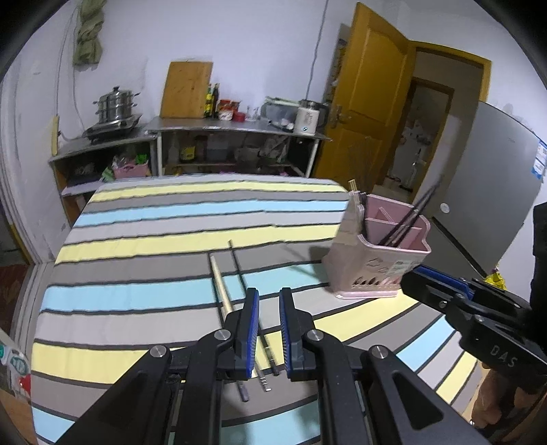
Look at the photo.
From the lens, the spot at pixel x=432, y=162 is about 2.096 meters away.
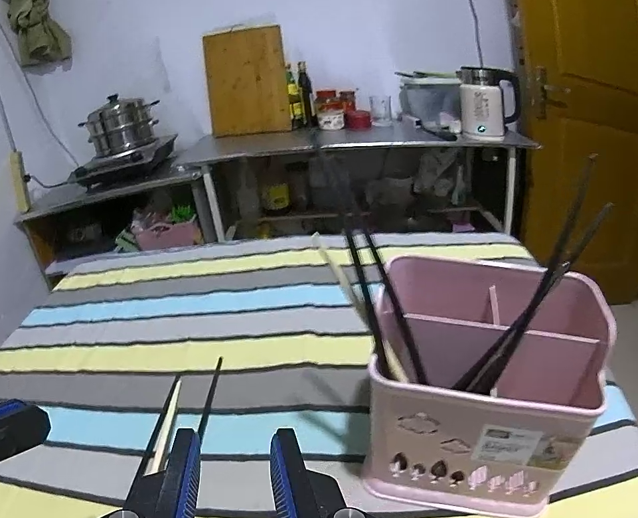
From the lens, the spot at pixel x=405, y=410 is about 0.214 meters away.
